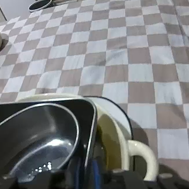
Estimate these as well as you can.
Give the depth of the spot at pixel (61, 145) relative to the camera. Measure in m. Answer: about 0.199m
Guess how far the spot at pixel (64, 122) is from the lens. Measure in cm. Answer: about 19.8cm
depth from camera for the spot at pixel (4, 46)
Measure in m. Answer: about 0.521m
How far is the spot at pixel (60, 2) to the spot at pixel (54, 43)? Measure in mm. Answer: about 1755mm
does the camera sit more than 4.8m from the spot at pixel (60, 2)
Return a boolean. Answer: false
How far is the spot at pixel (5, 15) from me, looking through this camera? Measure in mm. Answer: about 2167mm
